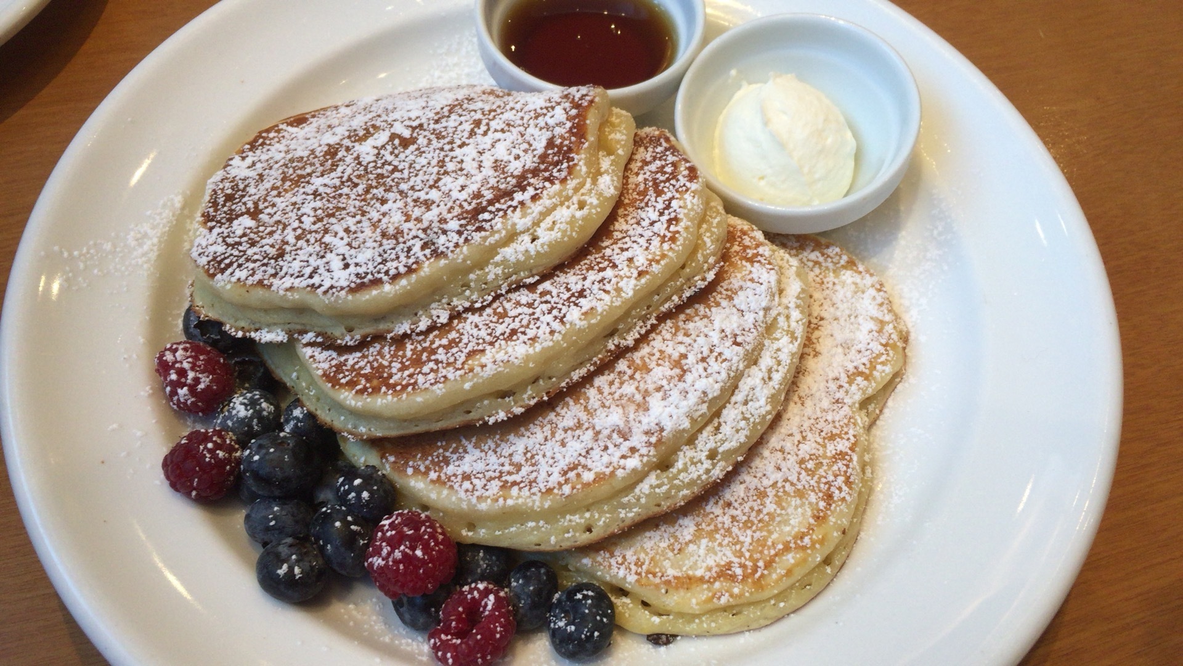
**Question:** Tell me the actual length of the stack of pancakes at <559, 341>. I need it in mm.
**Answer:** 167 mm, roughly.

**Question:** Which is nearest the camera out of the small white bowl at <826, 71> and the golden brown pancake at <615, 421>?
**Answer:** Going with the golden brown pancake.

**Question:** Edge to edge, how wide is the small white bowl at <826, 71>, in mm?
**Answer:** Probably around 66 mm.

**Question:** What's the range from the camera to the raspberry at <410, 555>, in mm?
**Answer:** That's 191 mm.

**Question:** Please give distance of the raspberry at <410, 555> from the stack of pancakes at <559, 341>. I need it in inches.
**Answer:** About 2.3 in.

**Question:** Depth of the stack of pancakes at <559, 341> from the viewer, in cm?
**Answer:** Maybe 18.7 cm.

